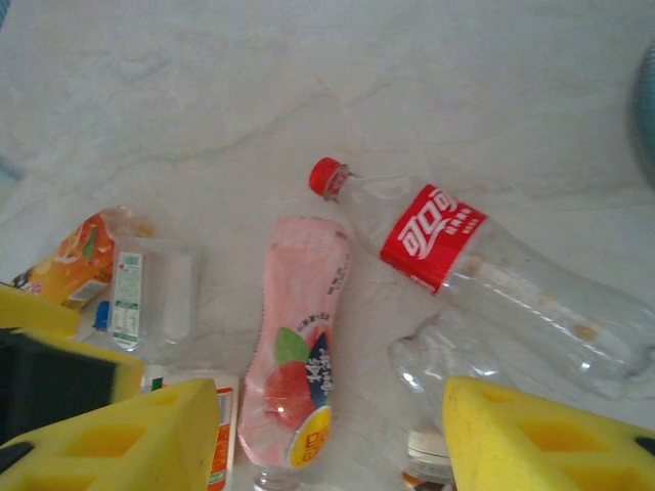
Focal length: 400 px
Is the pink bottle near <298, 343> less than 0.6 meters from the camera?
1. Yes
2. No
1.
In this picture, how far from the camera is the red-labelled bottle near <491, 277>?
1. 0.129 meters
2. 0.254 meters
2.
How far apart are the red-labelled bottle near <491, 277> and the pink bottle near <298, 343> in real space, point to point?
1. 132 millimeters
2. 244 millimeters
1.
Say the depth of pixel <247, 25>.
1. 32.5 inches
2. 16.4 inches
2.
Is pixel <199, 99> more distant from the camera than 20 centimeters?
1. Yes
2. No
1.
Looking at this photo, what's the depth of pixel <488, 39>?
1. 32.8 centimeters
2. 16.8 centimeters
1.
